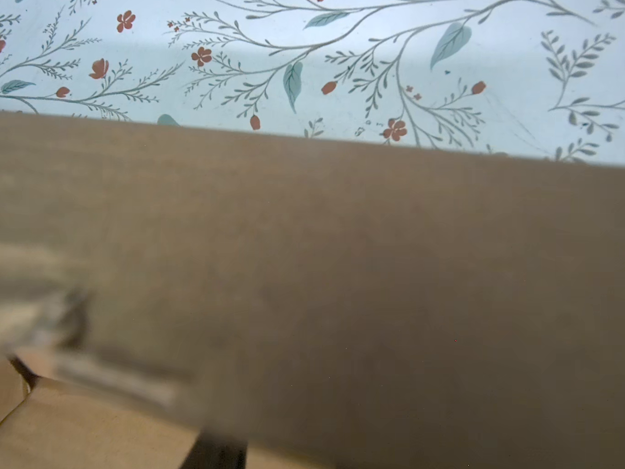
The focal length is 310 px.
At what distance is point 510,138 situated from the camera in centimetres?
17.1

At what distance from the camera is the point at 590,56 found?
0.17 meters

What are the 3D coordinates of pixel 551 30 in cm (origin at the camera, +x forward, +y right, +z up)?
(17.7, 13.4, 10.8)

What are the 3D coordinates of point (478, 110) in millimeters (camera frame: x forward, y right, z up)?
(175, 92, 65)

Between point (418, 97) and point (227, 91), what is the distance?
119mm

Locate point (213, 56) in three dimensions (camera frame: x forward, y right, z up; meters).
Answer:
(0.201, -0.068, 0.114)

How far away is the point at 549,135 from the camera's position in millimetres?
169

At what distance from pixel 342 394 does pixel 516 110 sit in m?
0.17

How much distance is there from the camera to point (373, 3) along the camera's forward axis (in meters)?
0.19

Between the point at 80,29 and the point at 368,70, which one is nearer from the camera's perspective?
the point at 368,70

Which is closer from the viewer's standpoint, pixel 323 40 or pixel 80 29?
pixel 323 40

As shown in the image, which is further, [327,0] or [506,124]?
[327,0]

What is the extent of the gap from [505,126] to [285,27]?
14.6 cm

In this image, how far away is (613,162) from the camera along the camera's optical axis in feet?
0.54

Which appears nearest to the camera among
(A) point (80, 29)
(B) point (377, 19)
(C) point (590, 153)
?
(C) point (590, 153)

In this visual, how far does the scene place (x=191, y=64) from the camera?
7.94 inches

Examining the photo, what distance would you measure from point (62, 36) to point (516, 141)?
323mm

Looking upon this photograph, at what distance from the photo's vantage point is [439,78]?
7.11 inches

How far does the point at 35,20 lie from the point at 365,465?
13.77 inches

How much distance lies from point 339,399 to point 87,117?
0.770 feet

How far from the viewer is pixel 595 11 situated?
17.6 centimetres

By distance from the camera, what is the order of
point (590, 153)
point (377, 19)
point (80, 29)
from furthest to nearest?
point (80, 29), point (377, 19), point (590, 153)

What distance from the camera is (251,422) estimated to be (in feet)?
0.35
